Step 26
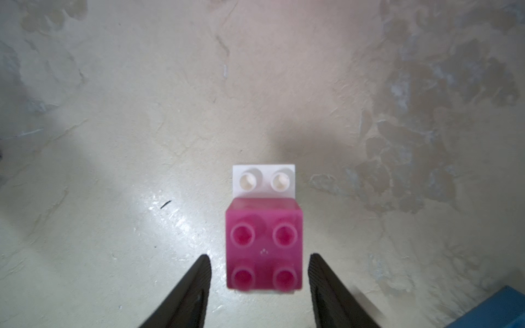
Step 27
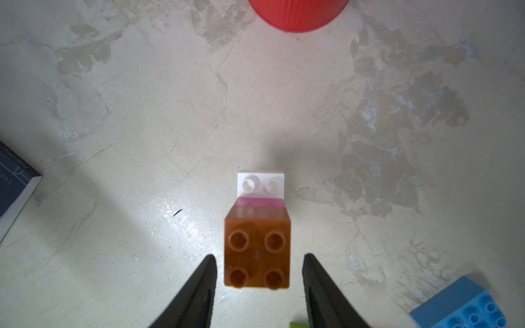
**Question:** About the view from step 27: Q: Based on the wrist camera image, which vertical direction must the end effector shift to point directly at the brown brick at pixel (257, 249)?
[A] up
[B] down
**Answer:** [A]

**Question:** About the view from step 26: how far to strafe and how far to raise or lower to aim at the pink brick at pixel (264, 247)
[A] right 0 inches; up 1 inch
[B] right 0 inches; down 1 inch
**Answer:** [A]

